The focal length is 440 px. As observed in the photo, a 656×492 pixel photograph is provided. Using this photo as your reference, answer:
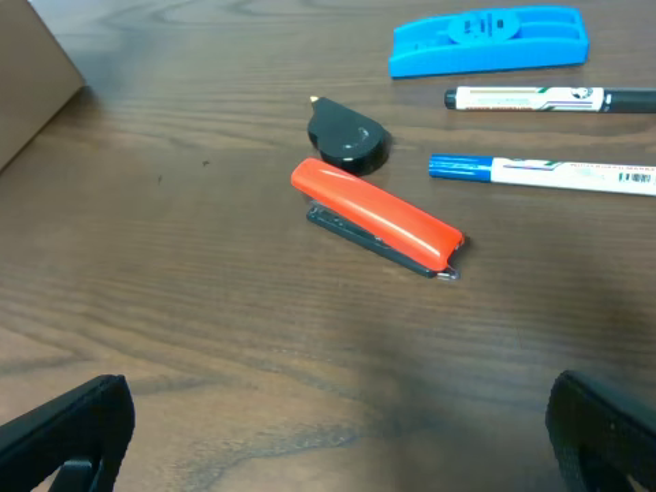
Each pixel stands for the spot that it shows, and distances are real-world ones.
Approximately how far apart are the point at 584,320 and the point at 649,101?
0.162 m

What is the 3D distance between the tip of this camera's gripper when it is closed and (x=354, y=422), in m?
0.120

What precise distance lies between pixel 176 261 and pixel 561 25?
0.324 m

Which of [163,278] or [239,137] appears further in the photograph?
[239,137]

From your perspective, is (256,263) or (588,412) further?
(256,263)

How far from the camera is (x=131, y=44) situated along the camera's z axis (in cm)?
51.2

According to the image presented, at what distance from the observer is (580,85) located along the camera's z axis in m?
0.311

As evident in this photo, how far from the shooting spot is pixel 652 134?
0.270m

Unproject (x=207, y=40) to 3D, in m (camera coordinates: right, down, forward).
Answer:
(-0.131, -0.223, 0.479)

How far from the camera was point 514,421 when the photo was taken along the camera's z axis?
0.191m

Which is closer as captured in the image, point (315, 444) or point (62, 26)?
point (315, 444)

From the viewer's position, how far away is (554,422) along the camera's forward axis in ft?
0.300

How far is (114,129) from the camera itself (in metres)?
0.406

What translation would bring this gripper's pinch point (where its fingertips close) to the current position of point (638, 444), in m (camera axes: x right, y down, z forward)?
(0.046, -0.004, -0.028)

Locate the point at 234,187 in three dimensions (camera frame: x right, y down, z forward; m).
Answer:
(-0.068, -0.042, 0.322)

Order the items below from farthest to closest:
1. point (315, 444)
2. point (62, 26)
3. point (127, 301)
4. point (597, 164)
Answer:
1. point (62, 26)
2. point (127, 301)
3. point (597, 164)
4. point (315, 444)

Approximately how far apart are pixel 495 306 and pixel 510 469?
0.249 feet

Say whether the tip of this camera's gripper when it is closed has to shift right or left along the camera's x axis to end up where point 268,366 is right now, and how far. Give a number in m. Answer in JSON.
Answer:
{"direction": "left", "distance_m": 0.032}

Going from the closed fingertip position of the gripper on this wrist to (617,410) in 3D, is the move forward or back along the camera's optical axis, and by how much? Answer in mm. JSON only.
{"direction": "back", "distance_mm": 21}

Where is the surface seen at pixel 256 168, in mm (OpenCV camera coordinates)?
(-53, -57, 330)

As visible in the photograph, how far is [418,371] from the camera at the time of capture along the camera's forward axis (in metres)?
0.213

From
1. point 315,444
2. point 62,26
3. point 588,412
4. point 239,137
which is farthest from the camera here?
point 62,26

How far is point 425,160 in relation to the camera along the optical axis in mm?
298

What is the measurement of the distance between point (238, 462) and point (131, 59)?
45.3 cm

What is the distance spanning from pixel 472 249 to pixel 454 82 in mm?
162

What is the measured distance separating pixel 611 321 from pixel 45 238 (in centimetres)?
37.0

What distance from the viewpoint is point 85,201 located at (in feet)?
1.146
